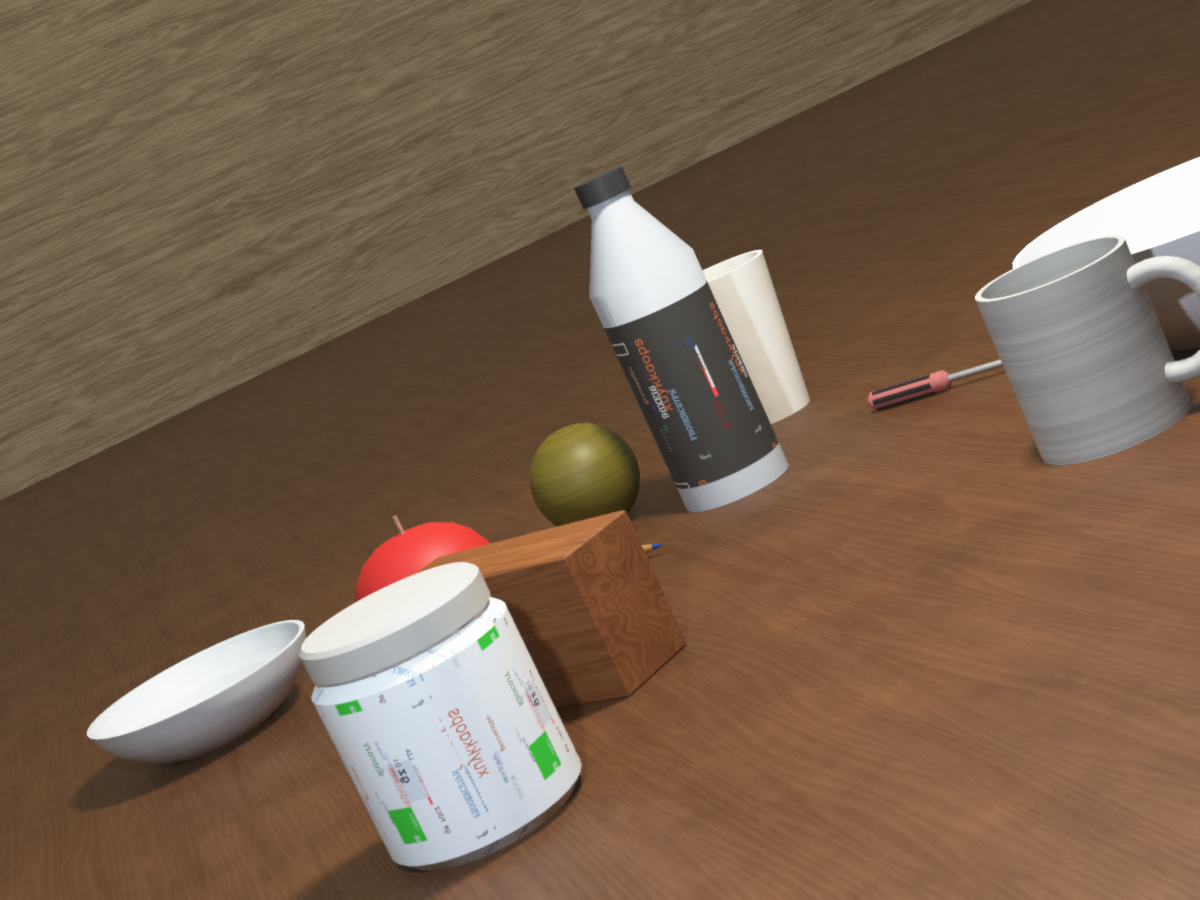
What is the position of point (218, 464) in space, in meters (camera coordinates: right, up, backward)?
(-0.472, -0.018, -2.456)

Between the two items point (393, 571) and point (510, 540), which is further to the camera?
point (393, 571)

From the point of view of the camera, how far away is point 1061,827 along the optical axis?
0.580m

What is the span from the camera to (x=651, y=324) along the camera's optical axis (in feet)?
3.625

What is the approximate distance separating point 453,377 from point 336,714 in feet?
4.915

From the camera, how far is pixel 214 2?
11.377 ft

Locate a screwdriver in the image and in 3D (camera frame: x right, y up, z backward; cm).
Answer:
[922,386], at (18.7, 3.7, -115.3)

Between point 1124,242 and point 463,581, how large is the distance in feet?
1.151

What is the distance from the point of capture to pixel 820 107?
369.2 cm

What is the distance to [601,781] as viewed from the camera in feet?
2.581

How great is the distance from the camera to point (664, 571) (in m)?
1.047

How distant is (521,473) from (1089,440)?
660 mm

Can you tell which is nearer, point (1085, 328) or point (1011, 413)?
point (1085, 328)

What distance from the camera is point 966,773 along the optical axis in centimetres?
64.4

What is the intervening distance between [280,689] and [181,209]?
2.498m

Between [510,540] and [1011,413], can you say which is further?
[1011,413]

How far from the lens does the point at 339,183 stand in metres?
3.548

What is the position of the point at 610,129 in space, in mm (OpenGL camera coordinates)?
(20, 596, -3686)

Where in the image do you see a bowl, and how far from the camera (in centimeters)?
(197, 684), 118.6 centimeters
